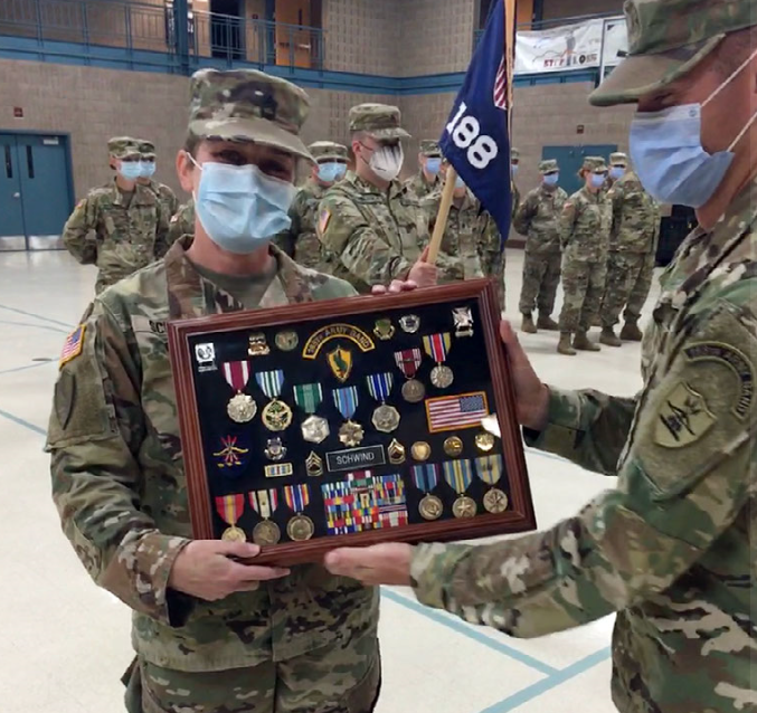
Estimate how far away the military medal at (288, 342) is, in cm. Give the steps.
Endpoints: (274, 340), (298, 340)
Actual size ≈ 4.0 cm
Size in pixels = 298 − 274 = 24 px
Focal length ≈ 750 px
Distance = focal length × actual size ÷ size in pixels = 750 × 4.0 ÷ 24 = 125.0 cm
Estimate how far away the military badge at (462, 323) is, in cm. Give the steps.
Endpoints: (462, 307), (462, 337)
Actual size ≈ 5.2 cm
Size in pixels = 337 − 307 = 30 px
Distance = focal length × actual size ÷ size in pixels = 750 × 5.2 ÷ 30 = 130.0 cm
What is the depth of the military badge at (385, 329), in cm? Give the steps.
Endpoints: (384, 318), (384, 340)
Actual size ≈ 3.9 cm
Size in pixels = 340 − 318 = 22 px
Distance = focal length × actual size ÷ size in pixels = 750 × 3.9 ÷ 22 = 133.0 cm
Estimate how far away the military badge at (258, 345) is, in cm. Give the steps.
Endpoints: (258, 332), (258, 356)
Actual size ≈ 4.0 cm
Size in pixels = 356 − 332 = 24 px
Distance = focal length × actual size ÷ size in pixels = 750 × 4.0 ÷ 24 = 125.0 cm
